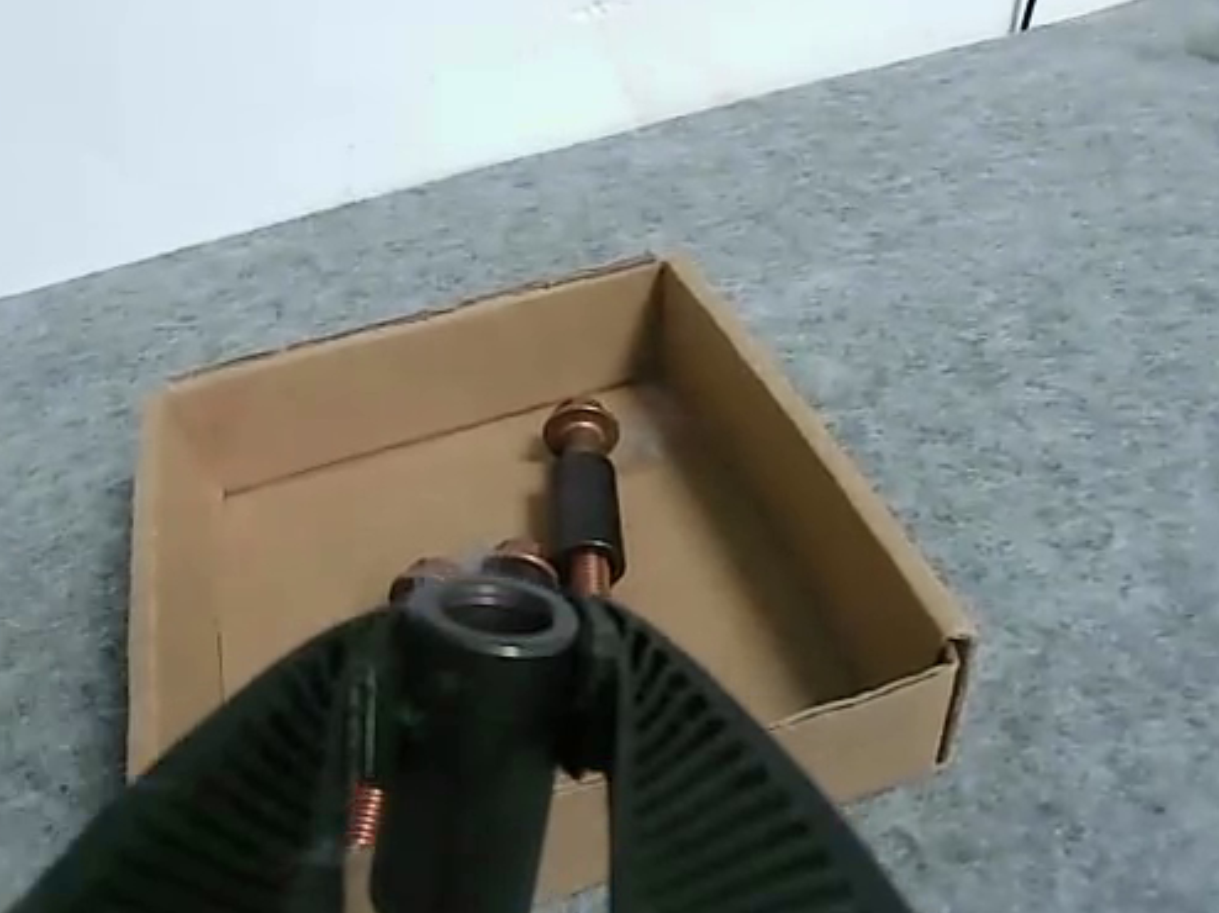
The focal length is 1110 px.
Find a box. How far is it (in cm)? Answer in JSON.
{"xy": [312, 467], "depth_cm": 31.9}
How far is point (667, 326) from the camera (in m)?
0.320
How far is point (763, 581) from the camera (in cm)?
26.4
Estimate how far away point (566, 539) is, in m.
0.266
